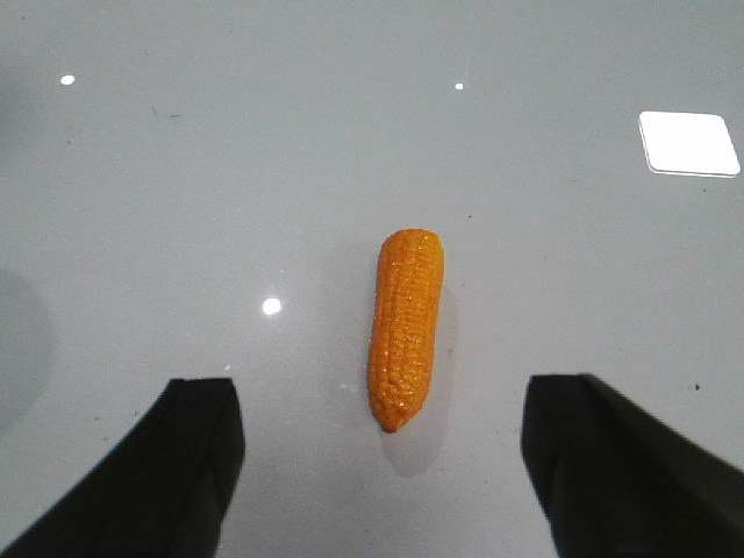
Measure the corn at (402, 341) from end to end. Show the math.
Real span ≈ 12.8 cm
Endpoints: (394, 430), (414, 230)
Span in pixels = sqrt((414 - 394)^2 + (430 - 230)^2) = 201 px
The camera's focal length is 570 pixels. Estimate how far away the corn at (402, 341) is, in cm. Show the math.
Depth = focal length * real span / span in pixels = 570 * 12.8 / 201 = 36.3 cm
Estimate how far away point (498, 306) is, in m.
0.39
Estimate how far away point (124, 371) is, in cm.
37.0
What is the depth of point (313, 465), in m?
0.33
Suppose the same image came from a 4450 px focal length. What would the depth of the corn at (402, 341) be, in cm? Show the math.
Depth = focal length * real span / span in pixels = 4450 * 12.8 / 201 = 283.4 cm
